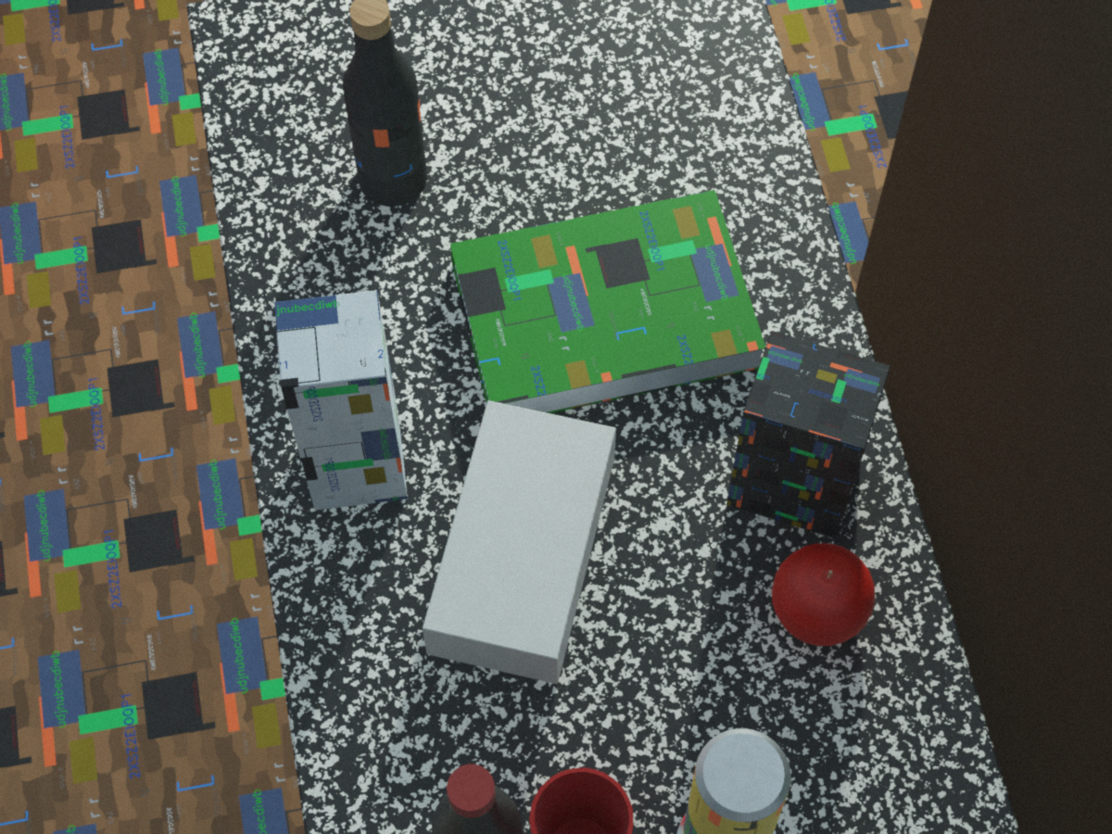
- Checking: how far is the box located at (804,433) from my camera right now?
A) 0.42 meters B) 0.77 meters C) 1.43 meters
- C
- Tell me how far it is between the point at (991,324) and the point at (609,530).
A) 0.65 meters B) 0.36 meters
- A
- What is the true 3D distance from the book located at (607,305) to the bottle located at (383,110)?
A) 0.24 meters B) 0.06 meters C) 0.47 meters D) 0.12 meters
- A
- How far back from the lens is the book located at (607,305)?
A) 1.07 meters B) 3.73 meters C) 1.62 meters D) 2.46 meters
- C
- Report the depth value at the point at (251,509).
A) 0.68 meters B) 1.31 meters C) 2.54 meters D) 4.91 meters
- C
- Range to the bottle located at (383,110)?
A) 1.58 meters B) 0.76 meters C) 0.17 meters D) 0.36 meters
- A
- Estimate the distance that separates the point at (251,509) and the box located at (804,433).
A) 1.25 meters B) 2.18 meters C) 6.67 meters D) 3.82 meters
- A
